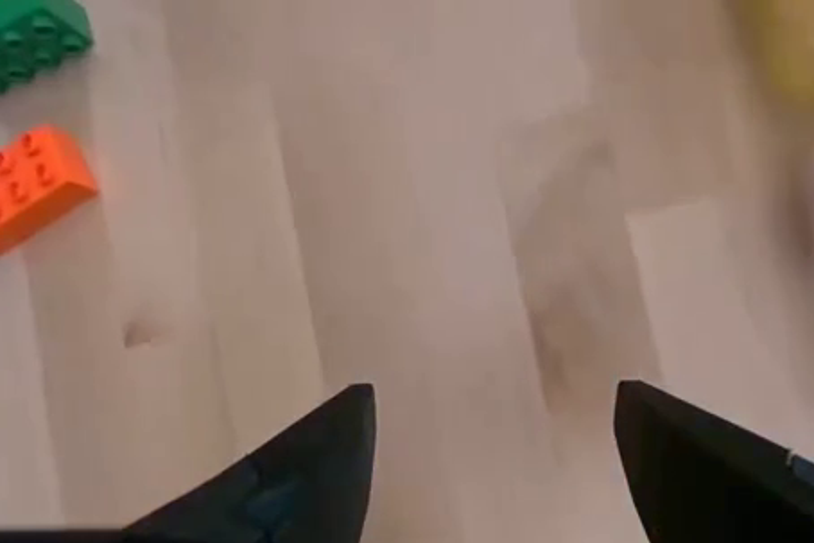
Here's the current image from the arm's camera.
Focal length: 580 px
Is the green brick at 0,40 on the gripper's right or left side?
left
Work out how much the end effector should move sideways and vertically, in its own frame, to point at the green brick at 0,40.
0.211 m to the left and 0.083 m up
